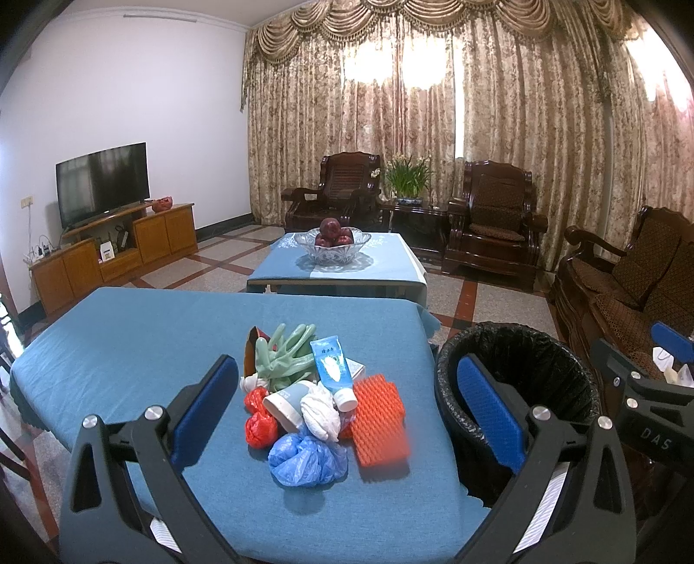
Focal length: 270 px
In this image, the depth of pixel (x=257, y=254) is roughly 2.64 metres.
In this image, the depth of pixel (x=171, y=464) is roughly 0.05 metres.
In this image, the depth of pixel (x=341, y=165) is roughly 2.86 metres.
